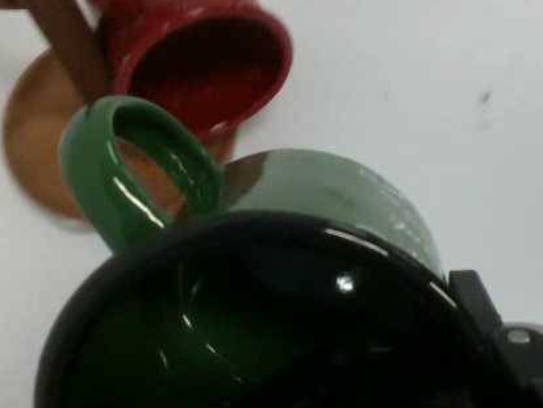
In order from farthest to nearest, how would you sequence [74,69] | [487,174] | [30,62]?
1. [30,62]
2. [487,174]
3. [74,69]

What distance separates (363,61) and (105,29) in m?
0.174

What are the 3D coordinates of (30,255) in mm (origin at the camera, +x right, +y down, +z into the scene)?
(-144, 31, 488)

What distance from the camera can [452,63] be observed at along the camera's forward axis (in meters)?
0.504

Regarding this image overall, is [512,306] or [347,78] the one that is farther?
[347,78]

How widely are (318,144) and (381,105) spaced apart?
0.047m

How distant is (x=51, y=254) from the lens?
486mm

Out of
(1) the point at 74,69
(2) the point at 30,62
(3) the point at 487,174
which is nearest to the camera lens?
(1) the point at 74,69

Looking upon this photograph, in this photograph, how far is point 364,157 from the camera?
485 millimetres

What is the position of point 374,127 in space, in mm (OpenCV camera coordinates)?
(64, -48, 493)

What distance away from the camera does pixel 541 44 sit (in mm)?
502

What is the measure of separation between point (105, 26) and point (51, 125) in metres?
0.115

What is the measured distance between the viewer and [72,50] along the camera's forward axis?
0.410 m

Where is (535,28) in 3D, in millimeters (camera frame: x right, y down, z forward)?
(169, -112, 507)

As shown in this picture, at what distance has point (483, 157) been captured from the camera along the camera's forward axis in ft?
1.569

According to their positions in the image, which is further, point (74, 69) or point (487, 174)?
point (487, 174)

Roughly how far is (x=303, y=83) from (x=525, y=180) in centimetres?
15.2

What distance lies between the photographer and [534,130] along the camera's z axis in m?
0.481

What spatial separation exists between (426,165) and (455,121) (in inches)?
1.36

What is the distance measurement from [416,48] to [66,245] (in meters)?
0.251

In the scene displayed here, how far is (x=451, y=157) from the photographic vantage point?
48.0cm

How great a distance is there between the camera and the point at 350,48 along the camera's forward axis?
1.695 feet
